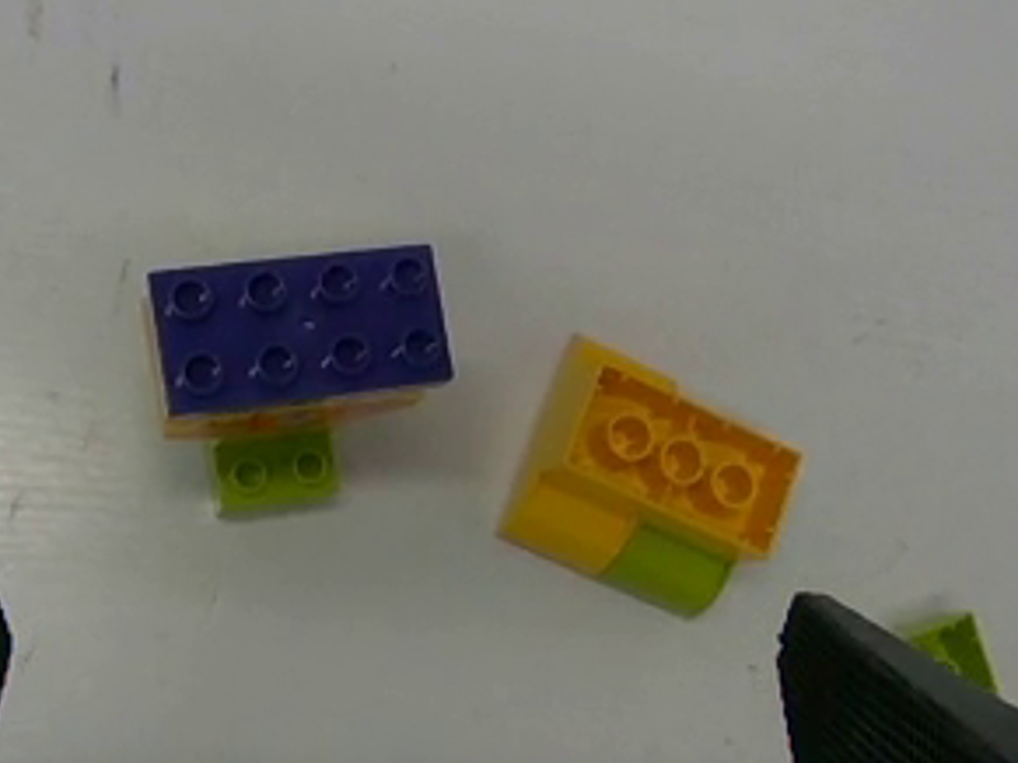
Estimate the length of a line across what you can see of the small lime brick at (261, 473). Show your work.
True span ≈ 3.1 cm
Edge pixels: (216, 480), (333, 463)
Span in pixels = √((333 - 216)² + (480 - 463)²) = 118 px
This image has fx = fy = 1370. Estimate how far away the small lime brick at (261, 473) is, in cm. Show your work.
Depth = focal length × true span / span in pixels = 1370 × 3.1 / 118 = 36.0 cm
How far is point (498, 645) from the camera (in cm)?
38.5
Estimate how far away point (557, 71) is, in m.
0.413
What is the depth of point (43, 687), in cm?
35.2
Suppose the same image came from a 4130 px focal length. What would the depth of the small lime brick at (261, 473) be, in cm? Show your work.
Depth = focal length × true span / span in pixels = 4130 × 3.1 / 118 = 108.5 cm
